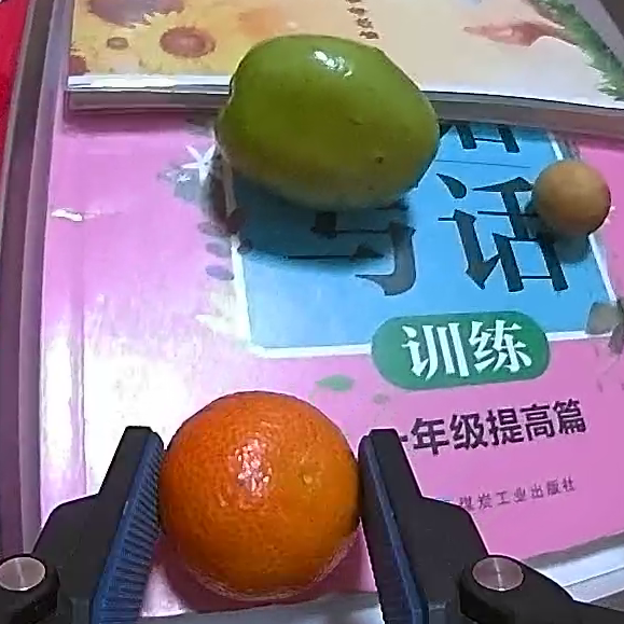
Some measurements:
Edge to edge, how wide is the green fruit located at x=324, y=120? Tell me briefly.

Edge to edge, the green fruit located at x=324, y=120 spans 51 mm.

